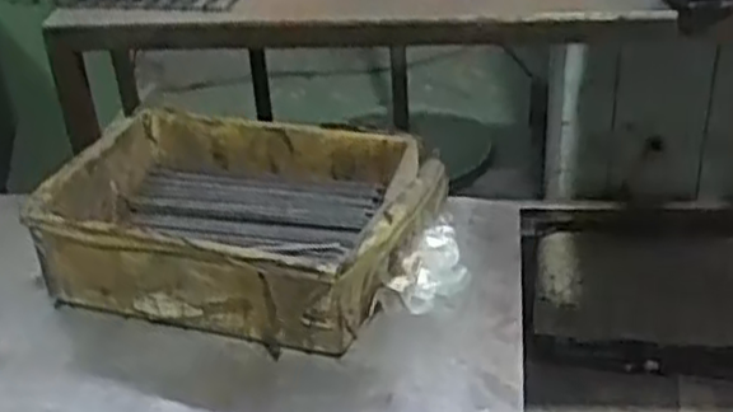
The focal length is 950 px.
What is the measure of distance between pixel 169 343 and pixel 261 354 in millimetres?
61

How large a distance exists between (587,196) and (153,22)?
3.376ft

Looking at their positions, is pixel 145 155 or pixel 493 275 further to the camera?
pixel 145 155

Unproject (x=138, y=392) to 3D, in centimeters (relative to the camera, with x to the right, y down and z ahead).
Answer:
(-14.4, 11.7, 59.5)

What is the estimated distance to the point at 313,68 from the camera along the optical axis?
248.7 cm

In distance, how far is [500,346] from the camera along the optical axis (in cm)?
61.3

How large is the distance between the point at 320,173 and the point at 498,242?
0.151 metres

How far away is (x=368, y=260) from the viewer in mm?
592

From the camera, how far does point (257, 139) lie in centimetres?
73.9

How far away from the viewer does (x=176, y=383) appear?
1.966ft

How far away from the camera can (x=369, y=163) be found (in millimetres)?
718

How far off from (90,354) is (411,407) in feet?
0.722

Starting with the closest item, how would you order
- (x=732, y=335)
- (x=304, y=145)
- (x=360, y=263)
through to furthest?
(x=360, y=263) < (x=304, y=145) < (x=732, y=335)

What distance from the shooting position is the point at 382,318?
63.6 cm

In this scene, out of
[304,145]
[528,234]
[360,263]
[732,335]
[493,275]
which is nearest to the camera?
[360,263]

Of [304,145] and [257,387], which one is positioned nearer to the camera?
[257,387]

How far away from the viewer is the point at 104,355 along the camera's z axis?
628mm

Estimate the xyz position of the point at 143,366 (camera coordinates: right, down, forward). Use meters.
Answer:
(-0.145, 0.105, 0.615)

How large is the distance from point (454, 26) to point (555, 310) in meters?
0.881

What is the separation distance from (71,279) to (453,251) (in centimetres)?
26.7

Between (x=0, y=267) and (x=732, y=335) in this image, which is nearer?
(x=0, y=267)

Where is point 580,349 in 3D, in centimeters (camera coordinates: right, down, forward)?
(35.6, 23.8, 156.0)

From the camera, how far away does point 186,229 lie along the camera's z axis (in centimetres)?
72.7
